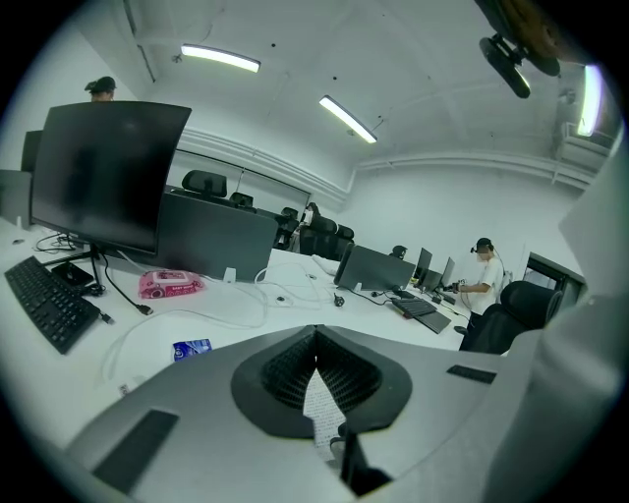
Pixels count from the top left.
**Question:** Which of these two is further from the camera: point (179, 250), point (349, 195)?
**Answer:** Point (349, 195) is the farther one.

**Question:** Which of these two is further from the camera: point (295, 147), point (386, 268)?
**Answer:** Point (295, 147) is the farther one.

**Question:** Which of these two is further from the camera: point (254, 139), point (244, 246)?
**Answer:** Point (254, 139) is the farther one.

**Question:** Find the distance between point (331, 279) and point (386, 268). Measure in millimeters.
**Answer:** Roughly 363 millimeters in a straight line.

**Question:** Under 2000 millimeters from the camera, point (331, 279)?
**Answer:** Yep

